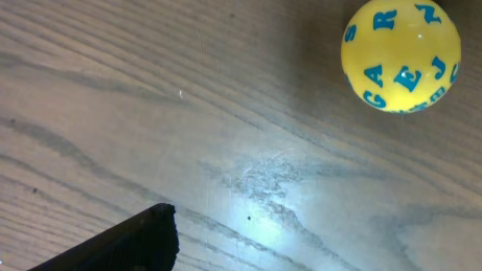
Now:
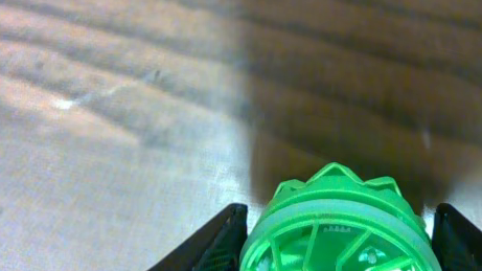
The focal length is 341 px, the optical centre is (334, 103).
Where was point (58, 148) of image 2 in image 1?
out of view
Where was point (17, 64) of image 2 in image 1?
out of view
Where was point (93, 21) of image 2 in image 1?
out of view
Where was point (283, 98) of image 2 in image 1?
out of view
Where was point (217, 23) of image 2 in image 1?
out of view
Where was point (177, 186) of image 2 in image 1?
out of view
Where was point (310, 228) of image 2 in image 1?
out of view
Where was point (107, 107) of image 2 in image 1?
out of view
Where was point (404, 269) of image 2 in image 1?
out of view
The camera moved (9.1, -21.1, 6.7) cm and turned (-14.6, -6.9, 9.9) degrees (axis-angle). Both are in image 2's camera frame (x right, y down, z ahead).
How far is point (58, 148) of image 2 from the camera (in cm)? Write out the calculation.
Match in image 1: out of view, so can't triangulate
Depth by eye ≈ 10.8 cm
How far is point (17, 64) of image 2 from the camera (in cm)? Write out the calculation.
Match in image 1: out of view, so can't triangulate
Depth by eye ≈ 10.0 cm
